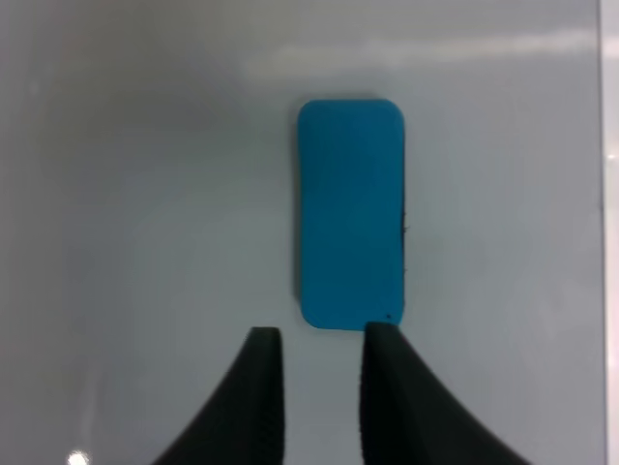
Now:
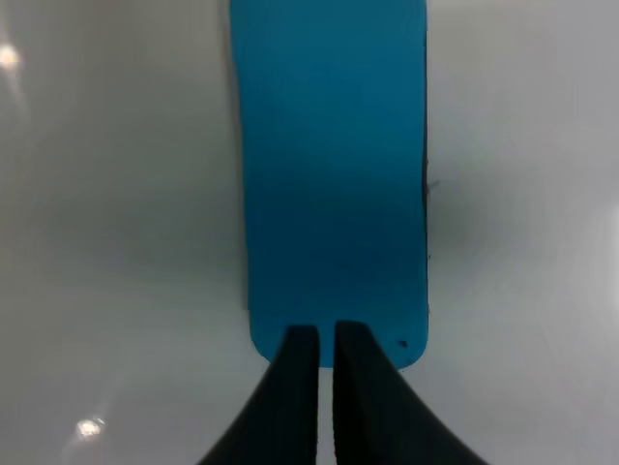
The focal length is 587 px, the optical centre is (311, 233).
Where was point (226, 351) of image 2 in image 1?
[278, 328]
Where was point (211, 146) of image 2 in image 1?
[281, 207]
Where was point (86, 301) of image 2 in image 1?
[196, 293]
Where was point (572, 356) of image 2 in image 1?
[479, 344]
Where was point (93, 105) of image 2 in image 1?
[214, 178]
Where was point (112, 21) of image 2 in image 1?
[231, 133]
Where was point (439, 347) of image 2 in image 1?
[404, 333]
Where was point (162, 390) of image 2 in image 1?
[237, 350]
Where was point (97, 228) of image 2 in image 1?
[208, 249]
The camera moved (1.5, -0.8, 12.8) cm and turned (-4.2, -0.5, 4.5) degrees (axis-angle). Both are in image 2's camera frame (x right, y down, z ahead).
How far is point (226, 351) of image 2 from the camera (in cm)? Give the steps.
In image 1: (278, 328)
Lens distortion: small
Corrected for the turn = (278, 328) rotated by (4.2, 0.5, -4.5) degrees = (289, 286)
Disparity in y = 286 - 351 = -65 px
Pixels from centre = 286 - 233 = 53 px
Depth = (focal length × move down - pixels from centre × move ahead) / disparity = (587 × (-0.8) - 53 × 12.8) / (-65) = (-469.6 - 678.4) / (-65) = -1148 / (-65) = 17.7 cm
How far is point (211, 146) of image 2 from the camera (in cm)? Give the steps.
In image 1: (281, 207)
Lens distortion: small
Corrected for the turn = (281, 207) rotated by (4.2, 0.5, -4.5) degrees = (282, 166)
Disparity in x = 282 - 211 = 71 px
Pixels from centre = 282 - 311 = -29 px
Depth = (focal length × move right - pixels from centre × move ahead) / disparity = (587 × 1.5 - (-29) × 12.8) / 71 = (880.5 - (-371.2)) / 71 = 1251.7 / 71 = 17.6 cm
